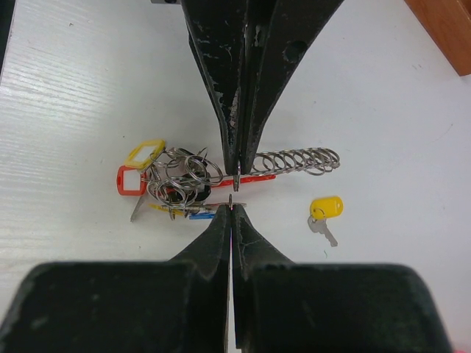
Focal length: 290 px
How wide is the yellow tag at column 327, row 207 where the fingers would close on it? The yellow tag at column 327, row 207: about 2.2 cm.
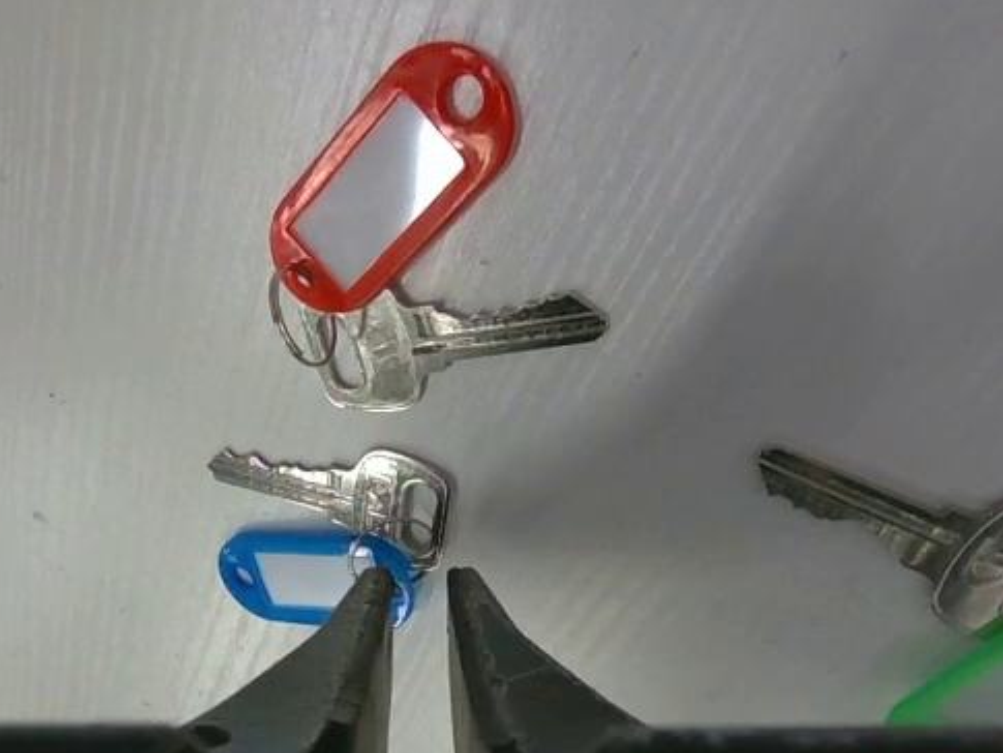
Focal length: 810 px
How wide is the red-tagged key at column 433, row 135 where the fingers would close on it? The red-tagged key at column 433, row 135: about 2.2 cm.
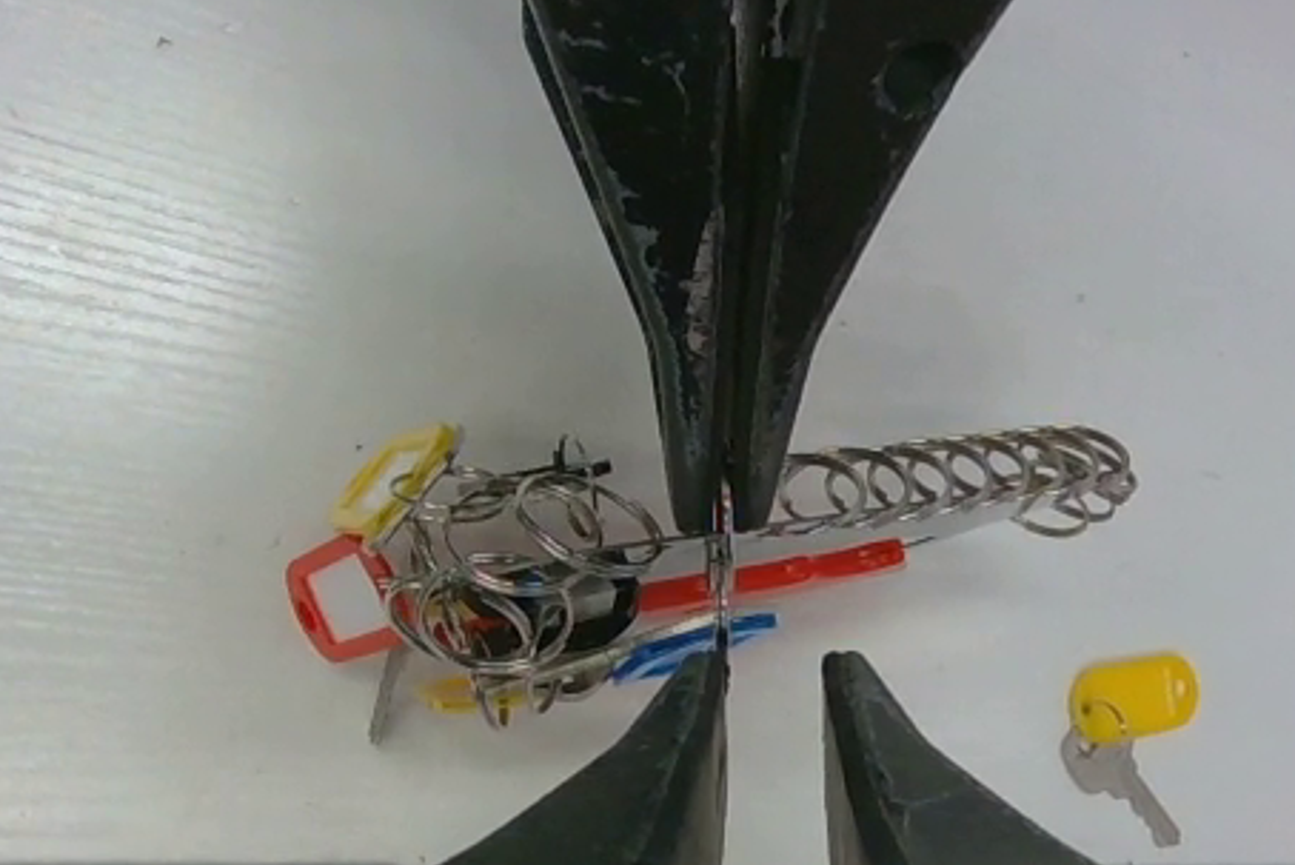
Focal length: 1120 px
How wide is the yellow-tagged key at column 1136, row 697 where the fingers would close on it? The yellow-tagged key at column 1136, row 697: about 2.2 cm.
